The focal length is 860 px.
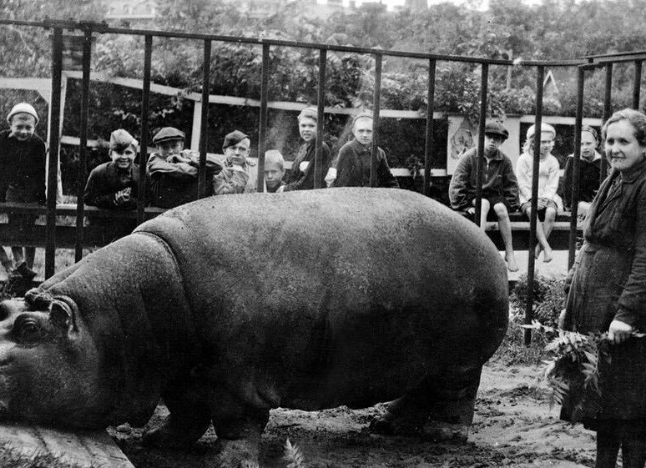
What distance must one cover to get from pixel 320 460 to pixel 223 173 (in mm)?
2331

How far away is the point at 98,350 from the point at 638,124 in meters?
2.84

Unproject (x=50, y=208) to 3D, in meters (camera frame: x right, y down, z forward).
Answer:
(-1.75, -0.17, 5.47)

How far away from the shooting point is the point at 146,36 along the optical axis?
547cm

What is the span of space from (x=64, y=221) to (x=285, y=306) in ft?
8.40

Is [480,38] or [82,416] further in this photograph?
[480,38]

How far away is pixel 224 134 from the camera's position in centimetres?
911

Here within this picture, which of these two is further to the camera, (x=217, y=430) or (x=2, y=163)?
(x=2, y=163)

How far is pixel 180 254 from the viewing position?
4473mm

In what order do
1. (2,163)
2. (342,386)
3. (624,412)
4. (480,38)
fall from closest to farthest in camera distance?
(624,412) < (342,386) < (2,163) < (480,38)

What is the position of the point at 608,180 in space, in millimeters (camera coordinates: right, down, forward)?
(1419, -266, 4332)

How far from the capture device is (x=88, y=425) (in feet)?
14.1

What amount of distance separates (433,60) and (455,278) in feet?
5.78

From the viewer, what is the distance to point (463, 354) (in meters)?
5.28

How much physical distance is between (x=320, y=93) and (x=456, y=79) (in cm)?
363

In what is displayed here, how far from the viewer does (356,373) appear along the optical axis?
4.89 meters

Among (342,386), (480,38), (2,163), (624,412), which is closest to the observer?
(624,412)

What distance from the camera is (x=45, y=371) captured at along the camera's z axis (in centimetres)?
408

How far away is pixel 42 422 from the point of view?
411 centimetres

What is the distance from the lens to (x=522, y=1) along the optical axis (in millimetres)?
6875

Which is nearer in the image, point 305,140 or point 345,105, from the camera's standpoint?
point 305,140

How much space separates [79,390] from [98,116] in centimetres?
479

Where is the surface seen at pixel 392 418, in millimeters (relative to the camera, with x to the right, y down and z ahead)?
(449, 1190, 5565)
